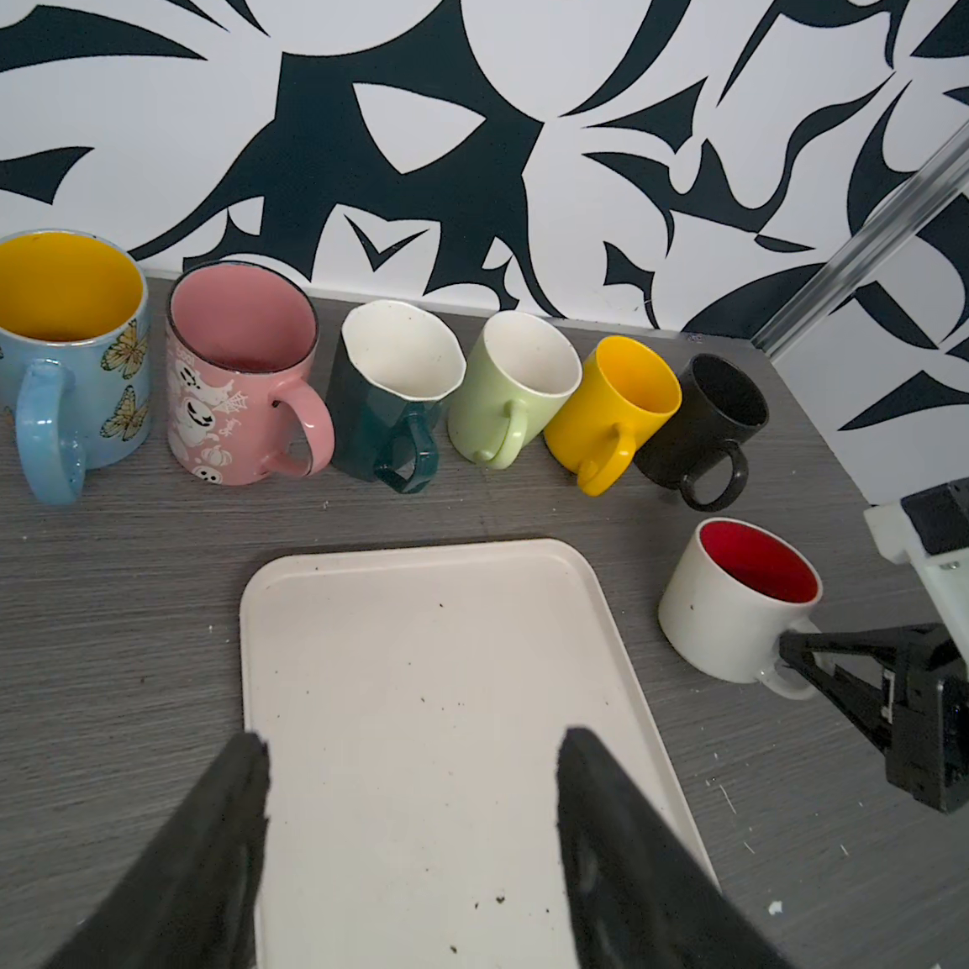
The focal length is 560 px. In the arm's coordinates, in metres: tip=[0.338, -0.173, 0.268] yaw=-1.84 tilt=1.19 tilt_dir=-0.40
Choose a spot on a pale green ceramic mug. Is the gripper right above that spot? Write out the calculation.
Pale green ceramic mug: pixel (484, 424)
Going straight down, the gripper lands at: (239, 895)
Error right in the image ≈ 0.128 m
Error up in the image ≈ 0.269 m
Image right, in the arm's axes = (cos(yaw), sin(yaw)) = (cos(-1.84), sin(-1.84)) = (-0.266, -0.964)
Image up, in the arm's axes = (-sin(yaw), cos(yaw)) = (0.964, -0.266)
Move = error right × image right + error up × image up = 0.128 × (-0.266, -0.964) + 0.269 × (0.964, -0.266) = (0.225, -0.195) m
Goal = tip + move = (0.338, -0.173) + (0.225, -0.195) = (0.563, -0.368) m
Length of the move = √(0.225² + (-0.195)²) = 0.298 m
Lined up (within 0.02 m)? 0.298 ≥ 0.02, so no
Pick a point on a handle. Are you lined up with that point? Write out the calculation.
Handle: pixel (47, 449)
Going straight down, the gripper lands at: (239, 895)
Error right in the image ≈ -0.133 m
Error up in the image ≈ 0.158 m
Image right, in the arm's axes = (cos(yaw), sin(yaw)) = (cos(-1.84), sin(-1.84)) = (-0.266, -0.964)
Image up, in the arm's axes = (-sin(yaw), cos(yaw)) = (0.964, -0.266)
Move = error right × image right + error up × image up = -0.133 × (-0.266, -0.964) + 0.158 × (0.964, -0.266) = (0.188, 0.086) m
Goal = tip + move = (0.338, -0.173) + (0.188, 0.086) = (0.526, -0.087) m
Length of the move = √(0.188² + 0.086²) = 0.207 m
Lined up (within 0.02 m)? 0.207 ≥ 0.02, so no
